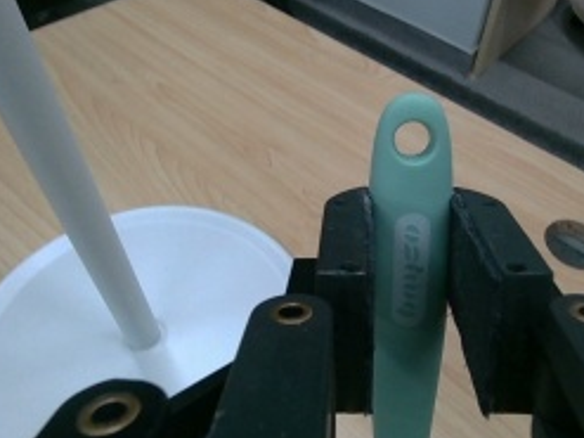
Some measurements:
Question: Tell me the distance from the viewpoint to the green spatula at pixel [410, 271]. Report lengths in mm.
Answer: That's 104 millimeters.

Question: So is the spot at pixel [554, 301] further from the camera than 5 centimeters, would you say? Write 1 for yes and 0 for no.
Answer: 1

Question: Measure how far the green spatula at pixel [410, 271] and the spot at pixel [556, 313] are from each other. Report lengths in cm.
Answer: The distance is about 4.0 centimeters.

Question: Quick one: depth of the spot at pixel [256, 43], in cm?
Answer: Roughly 55.4 centimeters from the viewpoint.

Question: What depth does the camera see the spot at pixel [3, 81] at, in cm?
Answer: Approximately 17.4 centimeters.

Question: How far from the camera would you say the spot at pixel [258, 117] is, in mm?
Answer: Its depth is about 477 millimeters.

